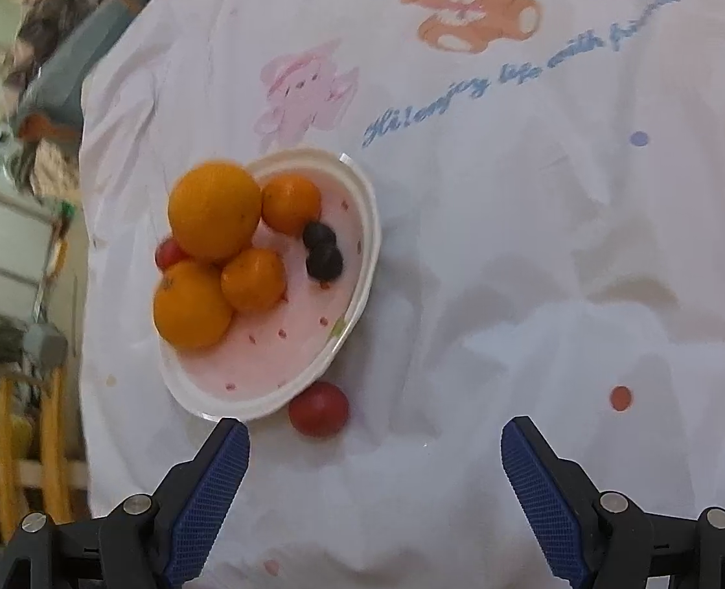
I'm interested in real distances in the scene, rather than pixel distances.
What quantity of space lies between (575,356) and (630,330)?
0.029 meters

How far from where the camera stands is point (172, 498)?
0.074 m

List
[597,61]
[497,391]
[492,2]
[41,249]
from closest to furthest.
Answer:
[497,391], [597,61], [492,2], [41,249]

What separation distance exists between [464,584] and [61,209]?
10.034 feet

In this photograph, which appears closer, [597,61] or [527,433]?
[527,433]

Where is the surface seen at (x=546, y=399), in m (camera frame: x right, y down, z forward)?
(0.080, 0.045, 0.156)

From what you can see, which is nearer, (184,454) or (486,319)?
(486,319)

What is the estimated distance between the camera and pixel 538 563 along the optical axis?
124 mm

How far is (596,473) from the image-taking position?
0.130 m

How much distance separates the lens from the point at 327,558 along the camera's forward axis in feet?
0.568

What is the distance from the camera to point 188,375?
0.262 meters

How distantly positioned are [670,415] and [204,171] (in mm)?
278

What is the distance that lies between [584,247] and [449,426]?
0.110 metres

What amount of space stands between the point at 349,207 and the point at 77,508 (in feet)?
5.399

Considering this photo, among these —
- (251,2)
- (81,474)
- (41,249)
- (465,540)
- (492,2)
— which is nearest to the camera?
(465,540)

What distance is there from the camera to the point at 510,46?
0.233m

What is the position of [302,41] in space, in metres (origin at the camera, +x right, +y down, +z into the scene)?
(-0.065, -0.269, 0.361)

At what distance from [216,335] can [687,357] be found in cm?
27.7

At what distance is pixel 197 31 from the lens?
0.516m

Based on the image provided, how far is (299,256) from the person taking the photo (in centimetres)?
27.3

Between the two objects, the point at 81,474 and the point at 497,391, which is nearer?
the point at 497,391

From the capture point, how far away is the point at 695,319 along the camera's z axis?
0.438 ft

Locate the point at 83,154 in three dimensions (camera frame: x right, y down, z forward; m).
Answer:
(-0.389, -0.201, 0.434)
